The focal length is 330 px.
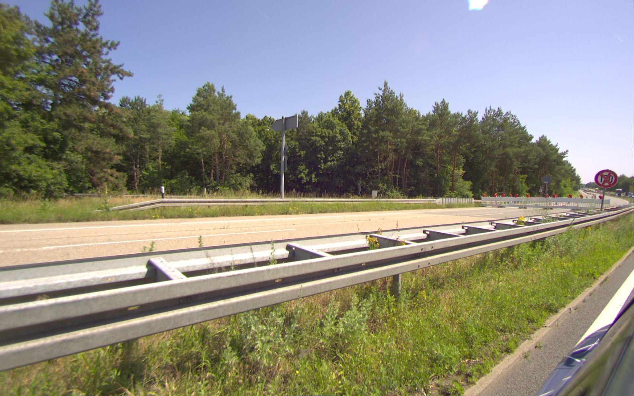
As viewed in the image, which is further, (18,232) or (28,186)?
(28,186)

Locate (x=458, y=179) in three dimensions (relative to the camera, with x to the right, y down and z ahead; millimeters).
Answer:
(22812, -2177, 51288)

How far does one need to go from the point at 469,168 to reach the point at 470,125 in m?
14.6

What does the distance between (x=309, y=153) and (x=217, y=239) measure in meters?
45.0

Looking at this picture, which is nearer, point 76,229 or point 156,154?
point 76,229

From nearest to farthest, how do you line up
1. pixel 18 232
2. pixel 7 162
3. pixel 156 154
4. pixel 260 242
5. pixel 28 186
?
pixel 260 242
pixel 18 232
pixel 7 162
pixel 28 186
pixel 156 154

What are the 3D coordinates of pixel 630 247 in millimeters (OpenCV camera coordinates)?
(8989, 1460, 9259)

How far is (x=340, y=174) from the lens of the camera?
51360mm

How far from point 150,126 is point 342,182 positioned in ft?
90.3

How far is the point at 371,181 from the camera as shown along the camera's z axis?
5070cm

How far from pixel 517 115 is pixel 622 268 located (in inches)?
2583

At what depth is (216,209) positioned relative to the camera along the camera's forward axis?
605 inches

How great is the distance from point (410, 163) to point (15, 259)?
54.2 metres

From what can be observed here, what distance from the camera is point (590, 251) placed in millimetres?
7292

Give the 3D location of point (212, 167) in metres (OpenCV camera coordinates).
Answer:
(-14.54, -3.79, 47.49)

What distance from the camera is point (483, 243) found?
16.1 feet

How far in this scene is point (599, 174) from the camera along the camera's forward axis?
1371cm

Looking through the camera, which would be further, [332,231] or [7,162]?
[7,162]

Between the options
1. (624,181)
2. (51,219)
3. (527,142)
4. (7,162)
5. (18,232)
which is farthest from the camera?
(527,142)

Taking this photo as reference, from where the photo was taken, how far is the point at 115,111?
20299 mm

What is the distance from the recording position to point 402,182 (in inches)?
2142

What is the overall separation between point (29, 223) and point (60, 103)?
9.66m

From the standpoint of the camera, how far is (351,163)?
156ft
